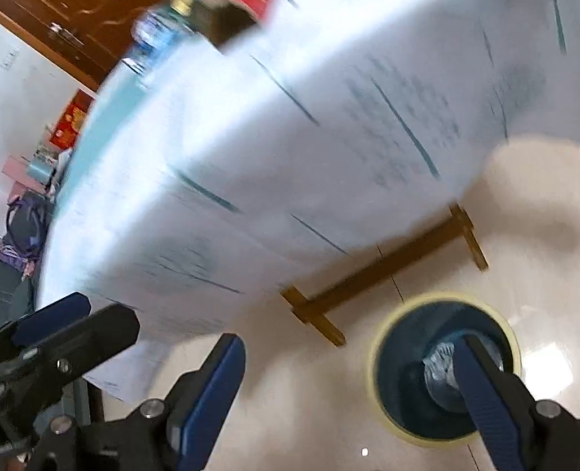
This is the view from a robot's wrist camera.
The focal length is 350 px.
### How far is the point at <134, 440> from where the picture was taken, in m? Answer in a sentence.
Seen from the camera, the point at <134, 440> lies at a depth of 0.068m.

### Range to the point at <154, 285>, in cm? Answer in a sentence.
Seen from the camera, the point at <154, 285> lies at a depth of 30.5cm.

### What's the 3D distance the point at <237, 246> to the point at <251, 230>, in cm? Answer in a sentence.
distance from the point at <237, 246> to the point at <251, 230> is roughly 2.2cm

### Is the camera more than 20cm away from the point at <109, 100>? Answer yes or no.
yes

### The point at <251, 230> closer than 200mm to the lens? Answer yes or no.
no

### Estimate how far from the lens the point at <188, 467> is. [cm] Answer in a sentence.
Looking through the camera, the point at <188, 467> is about 6.9cm away.

